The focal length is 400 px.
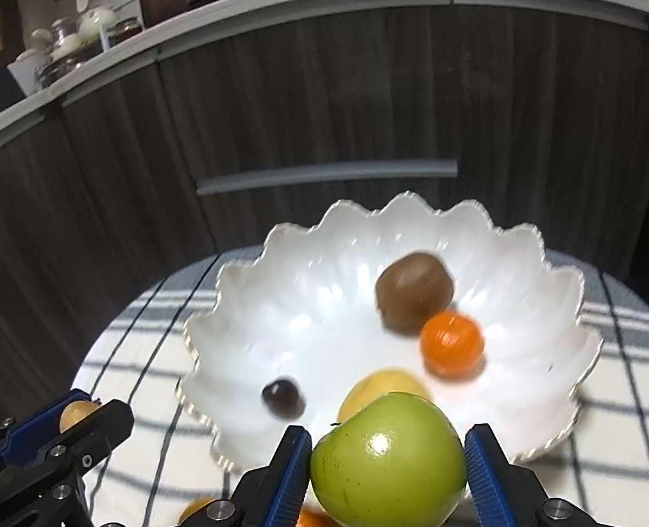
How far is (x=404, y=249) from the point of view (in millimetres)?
364

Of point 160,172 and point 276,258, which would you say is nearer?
point 276,258

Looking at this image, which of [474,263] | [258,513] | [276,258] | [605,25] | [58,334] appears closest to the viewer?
[258,513]

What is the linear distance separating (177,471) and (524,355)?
27.6 cm

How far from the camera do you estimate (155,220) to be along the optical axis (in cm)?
100.0

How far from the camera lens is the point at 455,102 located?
25.91 inches

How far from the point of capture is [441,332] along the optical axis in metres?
0.259

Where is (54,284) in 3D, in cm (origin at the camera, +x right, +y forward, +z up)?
(-73.0, 88.2, -1.9)

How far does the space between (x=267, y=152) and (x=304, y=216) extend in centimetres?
16.7

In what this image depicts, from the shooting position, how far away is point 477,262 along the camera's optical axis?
0.325 metres

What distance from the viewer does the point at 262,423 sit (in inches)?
10.14

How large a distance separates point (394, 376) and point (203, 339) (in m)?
0.148

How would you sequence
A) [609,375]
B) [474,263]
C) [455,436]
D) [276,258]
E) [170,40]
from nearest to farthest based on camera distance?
[455,436], [609,375], [474,263], [276,258], [170,40]

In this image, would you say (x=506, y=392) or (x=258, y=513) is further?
(x=506, y=392)

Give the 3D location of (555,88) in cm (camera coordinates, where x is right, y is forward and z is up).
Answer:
(39.1, 57.7, 33.6)

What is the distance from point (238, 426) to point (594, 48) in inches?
30.13

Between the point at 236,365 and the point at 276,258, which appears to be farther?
the point at 276,258

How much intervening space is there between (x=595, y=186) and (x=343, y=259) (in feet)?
2.010

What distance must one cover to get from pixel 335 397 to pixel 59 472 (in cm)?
21.3

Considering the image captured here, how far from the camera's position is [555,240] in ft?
2.466

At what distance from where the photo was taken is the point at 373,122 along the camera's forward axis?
0.724 m

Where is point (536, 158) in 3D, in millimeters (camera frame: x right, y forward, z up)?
(393, 666, 218)

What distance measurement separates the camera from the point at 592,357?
0.184 metres
